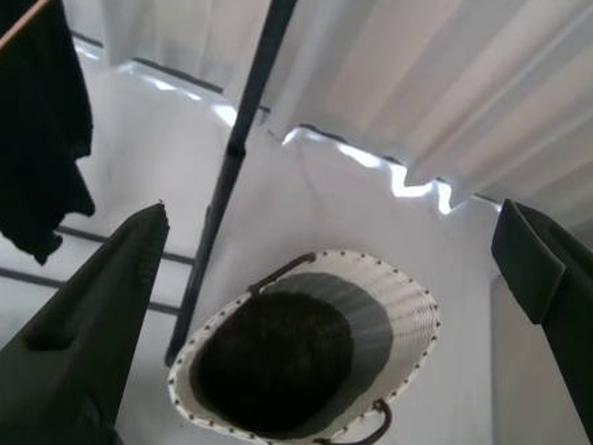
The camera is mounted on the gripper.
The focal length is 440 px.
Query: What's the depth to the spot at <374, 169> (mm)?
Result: 1513 mm
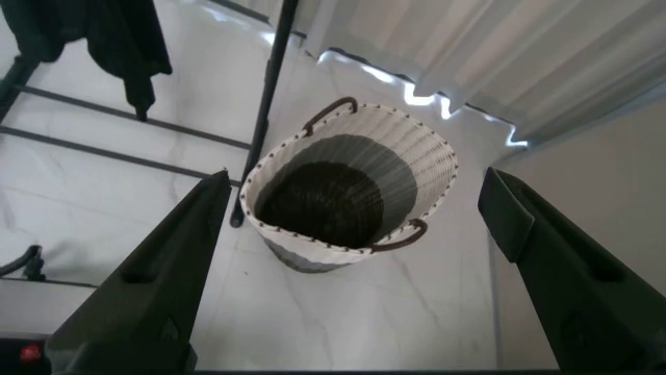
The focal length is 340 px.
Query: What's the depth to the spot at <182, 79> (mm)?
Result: 1154 mm
